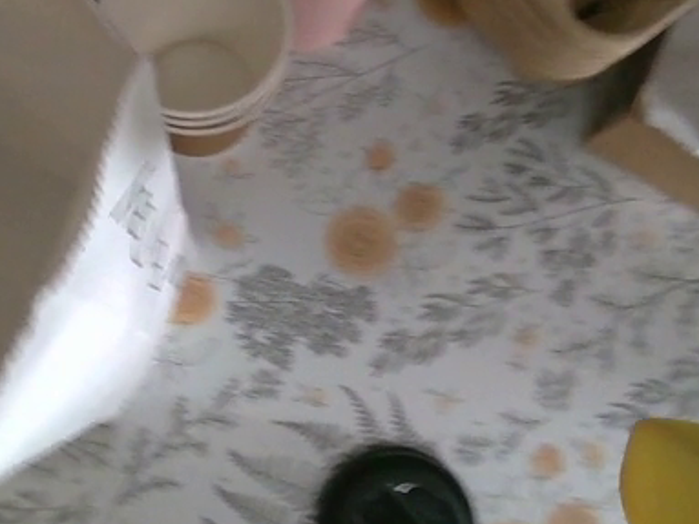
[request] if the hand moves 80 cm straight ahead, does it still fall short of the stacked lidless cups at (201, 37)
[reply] No.
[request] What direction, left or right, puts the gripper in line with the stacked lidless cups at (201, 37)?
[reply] Left.
